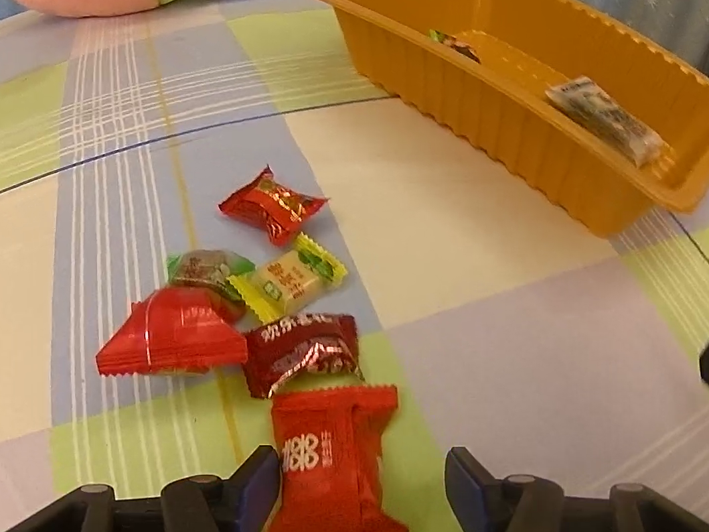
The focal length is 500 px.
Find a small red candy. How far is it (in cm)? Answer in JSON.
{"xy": [288, 348], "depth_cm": 18.8}
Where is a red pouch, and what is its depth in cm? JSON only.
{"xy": [329, 514], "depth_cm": 14.9}
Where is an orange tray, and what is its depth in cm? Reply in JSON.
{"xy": [534, 39], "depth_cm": 35.9}
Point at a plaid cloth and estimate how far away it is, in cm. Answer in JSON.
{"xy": [25, 187], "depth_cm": 24.7}
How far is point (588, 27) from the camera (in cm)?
32.1
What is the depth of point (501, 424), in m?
0.194
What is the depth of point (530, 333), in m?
0.219
